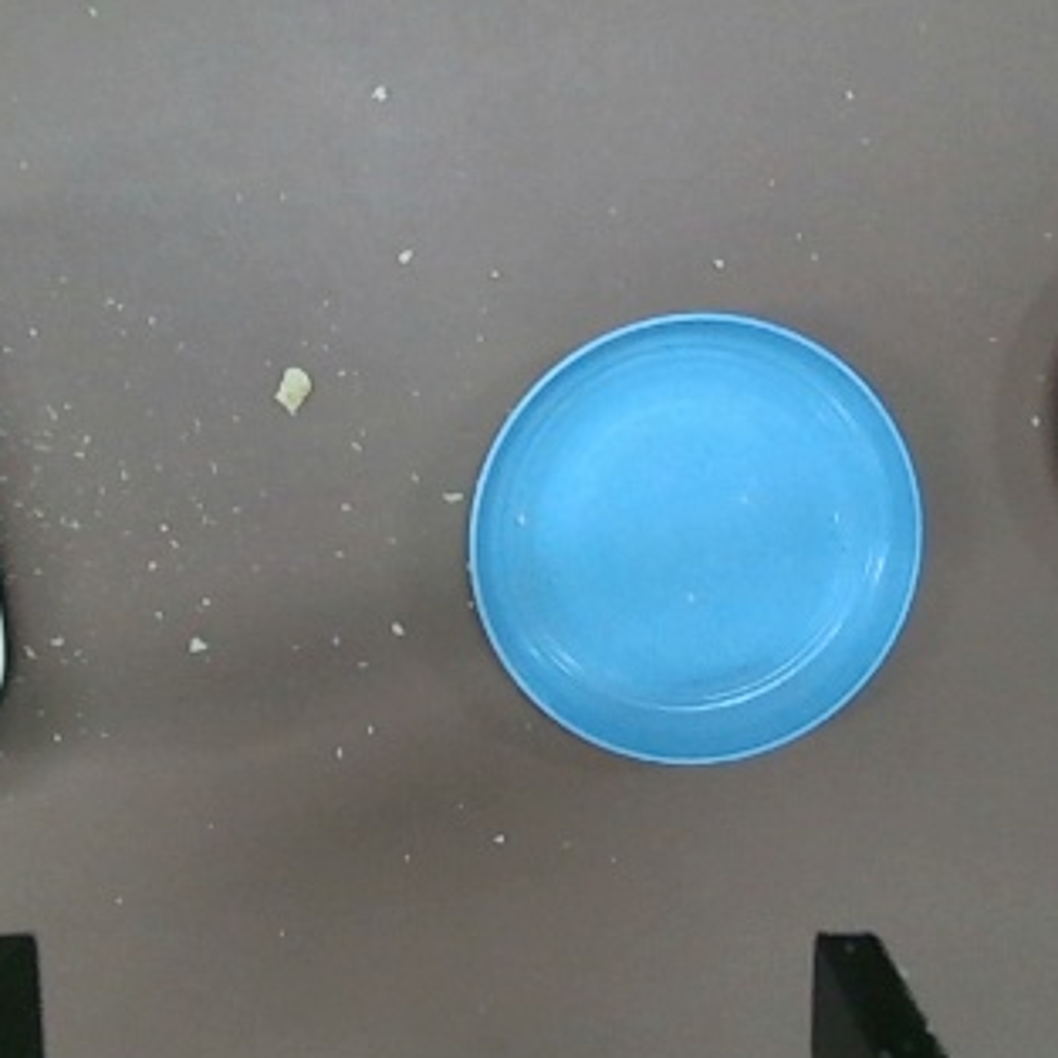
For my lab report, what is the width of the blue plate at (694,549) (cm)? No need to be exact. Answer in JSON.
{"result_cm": 20}
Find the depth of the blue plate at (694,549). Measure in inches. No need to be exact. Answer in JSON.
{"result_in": 23}
